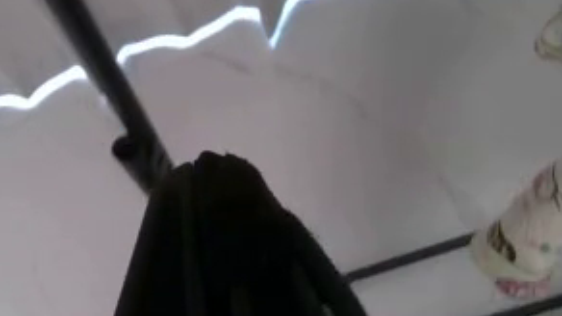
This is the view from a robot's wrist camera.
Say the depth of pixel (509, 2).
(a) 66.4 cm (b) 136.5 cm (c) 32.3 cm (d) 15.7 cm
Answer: b
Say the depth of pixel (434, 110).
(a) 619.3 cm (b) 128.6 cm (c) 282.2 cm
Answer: b
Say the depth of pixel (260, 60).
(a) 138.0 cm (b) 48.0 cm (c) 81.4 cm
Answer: a
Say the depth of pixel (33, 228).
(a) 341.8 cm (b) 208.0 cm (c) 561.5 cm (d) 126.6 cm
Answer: d
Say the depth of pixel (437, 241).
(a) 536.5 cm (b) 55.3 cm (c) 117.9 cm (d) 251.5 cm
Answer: c
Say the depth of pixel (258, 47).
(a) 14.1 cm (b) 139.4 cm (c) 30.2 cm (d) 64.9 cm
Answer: b
